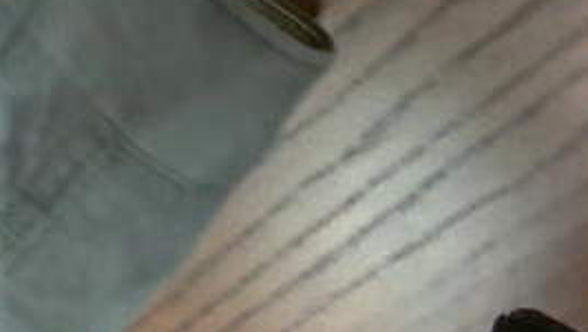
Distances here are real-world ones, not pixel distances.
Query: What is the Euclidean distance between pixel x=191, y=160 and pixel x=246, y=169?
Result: 1.1 cm.
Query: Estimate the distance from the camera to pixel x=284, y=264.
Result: 17.7 cm.
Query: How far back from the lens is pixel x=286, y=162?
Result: 16.4 cm.
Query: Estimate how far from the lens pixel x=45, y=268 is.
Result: 16.1 cm.
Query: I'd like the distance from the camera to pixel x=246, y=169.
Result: 14.6 cm.
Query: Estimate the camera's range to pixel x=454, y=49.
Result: 15.2 cm.
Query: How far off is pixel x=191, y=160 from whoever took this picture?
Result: 14.4 cm.
